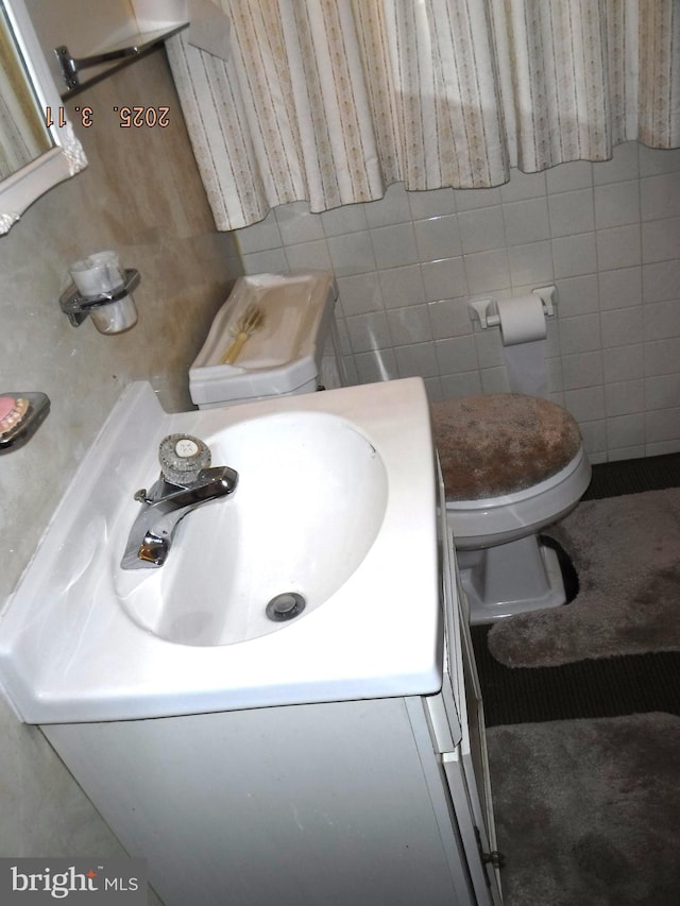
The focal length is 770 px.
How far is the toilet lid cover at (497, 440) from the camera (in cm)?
169.0
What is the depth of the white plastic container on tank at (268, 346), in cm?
158.7
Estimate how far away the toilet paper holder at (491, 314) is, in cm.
207.4
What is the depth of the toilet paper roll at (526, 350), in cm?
205.7
